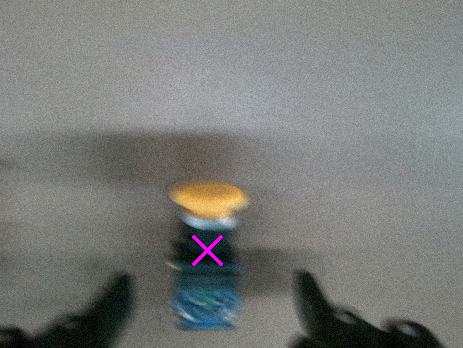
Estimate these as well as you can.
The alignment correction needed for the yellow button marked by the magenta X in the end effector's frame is 0.1 in to the left and 0.7 in up.
